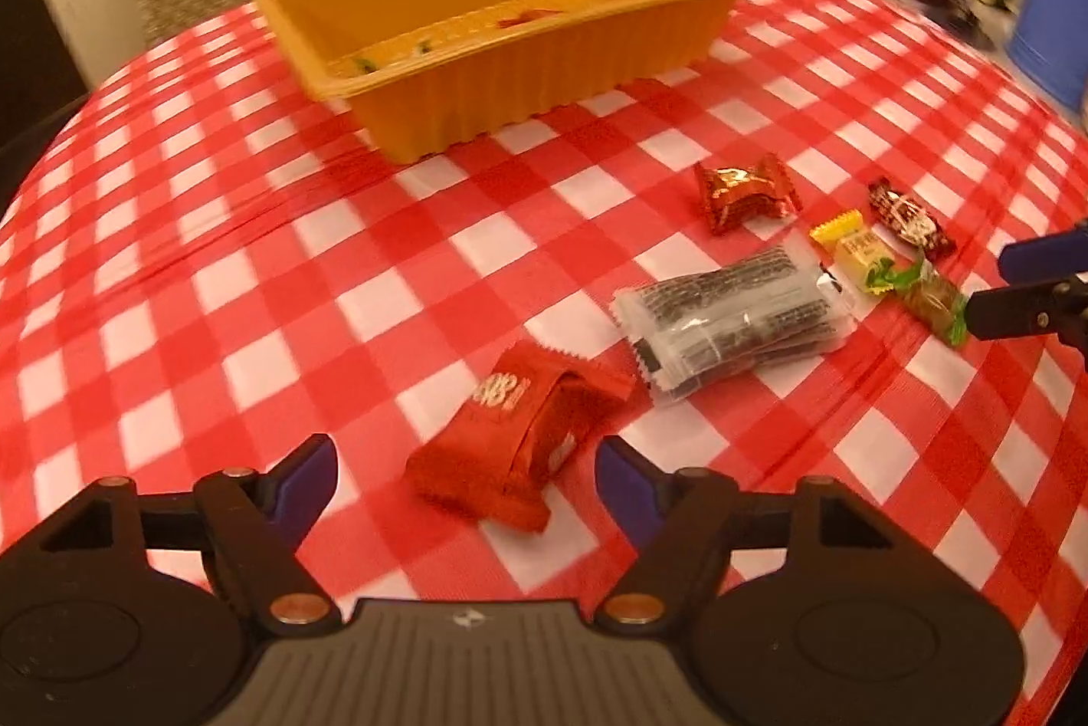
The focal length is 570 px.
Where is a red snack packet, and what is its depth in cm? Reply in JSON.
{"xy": [540, 403], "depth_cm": 16.4}
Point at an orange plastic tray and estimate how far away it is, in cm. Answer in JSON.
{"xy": [404, 30], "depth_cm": 38.5}
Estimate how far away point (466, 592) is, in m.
0.156
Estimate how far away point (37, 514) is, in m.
0.182
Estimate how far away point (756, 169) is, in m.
0.227
